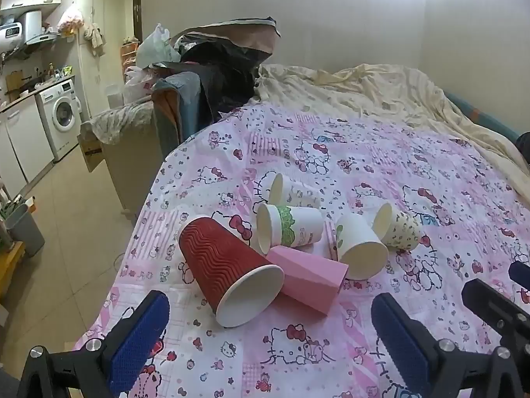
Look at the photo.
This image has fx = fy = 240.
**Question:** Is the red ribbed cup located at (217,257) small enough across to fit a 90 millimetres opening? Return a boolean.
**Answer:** true

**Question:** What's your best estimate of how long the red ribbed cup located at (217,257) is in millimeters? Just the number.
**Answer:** 132

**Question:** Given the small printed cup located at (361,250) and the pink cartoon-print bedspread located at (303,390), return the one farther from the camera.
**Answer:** small printed cup

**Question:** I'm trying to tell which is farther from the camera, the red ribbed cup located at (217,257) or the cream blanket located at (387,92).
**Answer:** cream blanket

